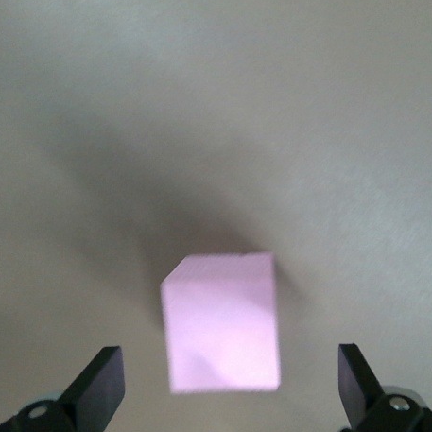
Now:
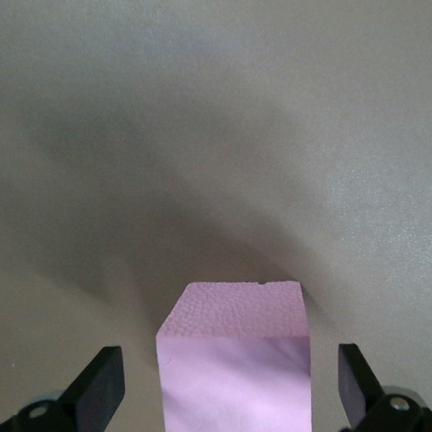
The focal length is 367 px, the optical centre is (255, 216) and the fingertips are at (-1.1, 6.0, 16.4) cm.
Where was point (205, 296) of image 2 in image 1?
[197, 265]
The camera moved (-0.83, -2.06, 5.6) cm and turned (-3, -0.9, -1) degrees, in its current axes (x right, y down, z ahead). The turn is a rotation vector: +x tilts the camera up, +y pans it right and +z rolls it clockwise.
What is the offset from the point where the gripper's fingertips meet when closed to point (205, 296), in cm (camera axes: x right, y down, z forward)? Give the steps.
In image 1: (197, 265)
Lens distortion: small
With the camera's turn undone = (197, 265) rotated by (3, 0.9, 1) degrees = (203, 245)
Disparity in y = 245 - 296 = -51 px
Pixels from centre = 245 - 216 = 29 px
Depth = (focal length × move down - pixels from centre × move ahead) / disparity = (367 × (-2.06) - 29 × 5.6) / (-51) = (-756.02 - 162.4) / (-51) = -918.42 / (-51) = 18.0 cm
Right of the camera = (x - centre x) × depth / focal length = (205 - 255) × 18.0 / 367 = -2.5 cm
Down from the camera = (y - centre y) × depth / focal length = (296 - 216) × 18.0 / 367 = 3.9 cm
Offset = (right, down, depth) - fingertips = (-2.5, 3.9, 18.0) - (-1.1, 6.0, 16.4) = (-1.4, -2.1, 1.6) cm
Between the fingers? no
